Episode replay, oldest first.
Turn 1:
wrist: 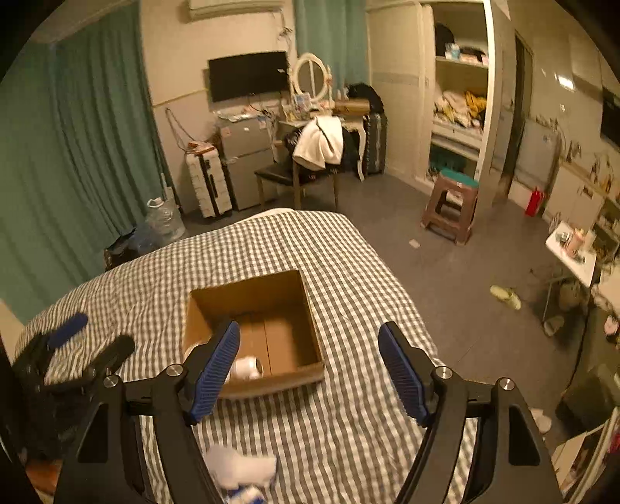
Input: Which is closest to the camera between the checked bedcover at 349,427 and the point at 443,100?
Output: checked bedcover at 349,427
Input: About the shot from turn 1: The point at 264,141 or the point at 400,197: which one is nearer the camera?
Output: point at 264,141
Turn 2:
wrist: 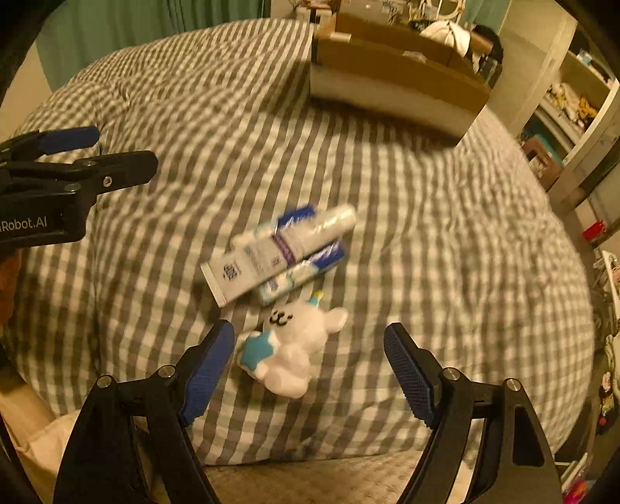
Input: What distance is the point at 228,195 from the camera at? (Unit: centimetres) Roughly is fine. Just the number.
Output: 18
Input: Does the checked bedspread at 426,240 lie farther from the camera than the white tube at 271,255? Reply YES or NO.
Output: YES.
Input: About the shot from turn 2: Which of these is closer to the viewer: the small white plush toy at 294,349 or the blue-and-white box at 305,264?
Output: small white plush toy
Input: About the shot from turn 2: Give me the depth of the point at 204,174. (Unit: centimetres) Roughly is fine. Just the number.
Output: 18
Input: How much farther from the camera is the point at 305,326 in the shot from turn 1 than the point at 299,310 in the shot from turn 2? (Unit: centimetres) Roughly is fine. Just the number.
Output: 32
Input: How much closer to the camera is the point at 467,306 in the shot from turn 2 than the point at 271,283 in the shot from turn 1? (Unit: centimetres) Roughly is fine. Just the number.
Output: 27
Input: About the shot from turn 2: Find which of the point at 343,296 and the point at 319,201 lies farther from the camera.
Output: point at 319,201
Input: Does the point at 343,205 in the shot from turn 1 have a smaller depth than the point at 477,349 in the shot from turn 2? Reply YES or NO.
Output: NO.
